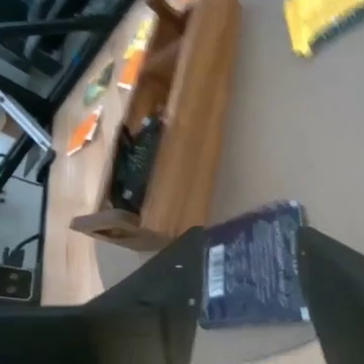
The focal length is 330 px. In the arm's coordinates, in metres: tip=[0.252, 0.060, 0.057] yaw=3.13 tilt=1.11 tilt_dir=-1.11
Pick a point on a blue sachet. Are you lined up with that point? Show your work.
Blue sachet: pixel (250, 265)
Spot straight below the gripper: (345, 281)
Offset right in the image ≈ -0.047 m
Offset up in the image ≈ 0.016 m
Image right, in the arm's axes = (cos(yaw), sin(yaw)) = (cos(3.13), sin(3.13)) = (-1.000, 0.012)
Image up, in the arm's axes = (-sin(yaw), cos(yaw)) = (-0.012, -1.000)
Move = offset right × image right + offset up × image up = -0.047 × (-1.000, 0.012) + 0.016 × (-0.012, -1.000) = (0.047, -0.017) m
Target = tip + move = (0.252, 0.060) + (0.047, -0.017) = (0.299, 0.043) m
Distance to move = √(0.047² + (-0.017)²) = 0.050 m
Lined up (within 0.02 m)? 0.050 ≥ 0.02, so no
